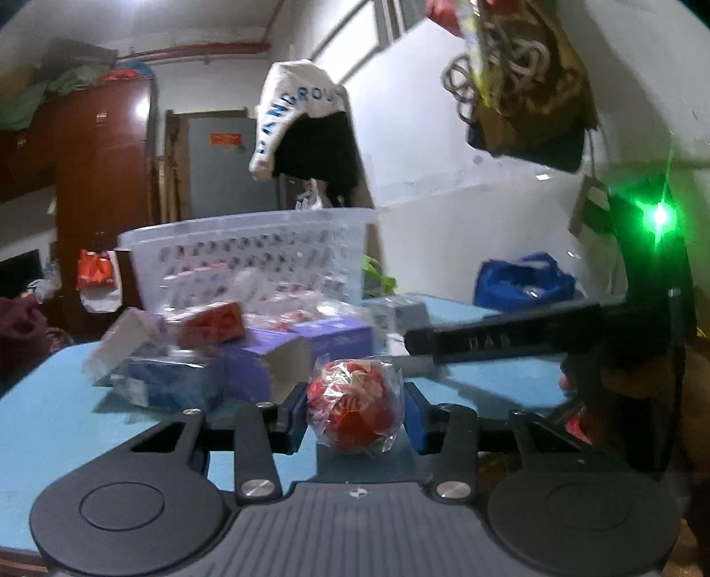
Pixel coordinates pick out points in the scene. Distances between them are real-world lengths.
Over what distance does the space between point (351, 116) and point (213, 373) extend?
60.01 inches

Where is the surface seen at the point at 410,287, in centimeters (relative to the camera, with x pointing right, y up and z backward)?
(20.9, 10.3, -123.1)

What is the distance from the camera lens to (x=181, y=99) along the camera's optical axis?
87.01 inches

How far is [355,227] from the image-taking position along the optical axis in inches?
13.86

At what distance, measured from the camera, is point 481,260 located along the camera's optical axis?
88.0 centimetres

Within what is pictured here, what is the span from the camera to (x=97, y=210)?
1.713 m

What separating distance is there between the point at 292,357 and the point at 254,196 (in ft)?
8.821

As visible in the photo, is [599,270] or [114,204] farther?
[114,204]

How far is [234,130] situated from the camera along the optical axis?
2.332 metres

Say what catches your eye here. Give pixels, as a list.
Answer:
- blue table (49, 417)

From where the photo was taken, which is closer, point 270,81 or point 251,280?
point 251,280

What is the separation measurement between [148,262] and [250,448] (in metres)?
0.272

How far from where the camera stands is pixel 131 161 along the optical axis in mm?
1762

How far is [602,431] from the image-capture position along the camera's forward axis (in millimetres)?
127

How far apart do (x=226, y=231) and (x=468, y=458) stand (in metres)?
0.279

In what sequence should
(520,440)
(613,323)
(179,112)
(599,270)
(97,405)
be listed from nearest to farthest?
(520,440)
(613,323)
(97,405)
(599,270)
(179,112)

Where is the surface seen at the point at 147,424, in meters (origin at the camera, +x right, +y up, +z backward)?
(-0.130, -0.069, -0.169)

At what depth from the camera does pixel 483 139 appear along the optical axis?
21.90 inches
